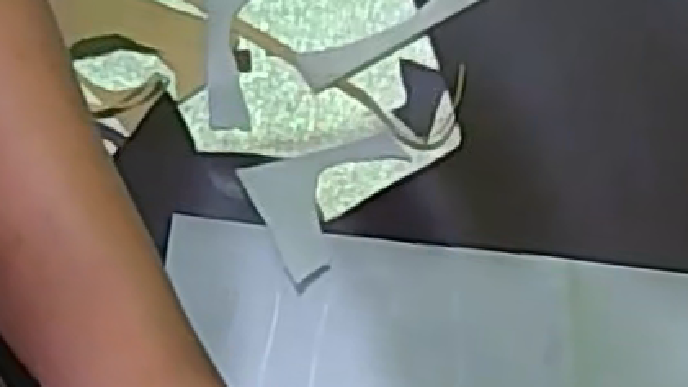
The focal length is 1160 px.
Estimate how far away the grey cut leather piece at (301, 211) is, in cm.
73.2
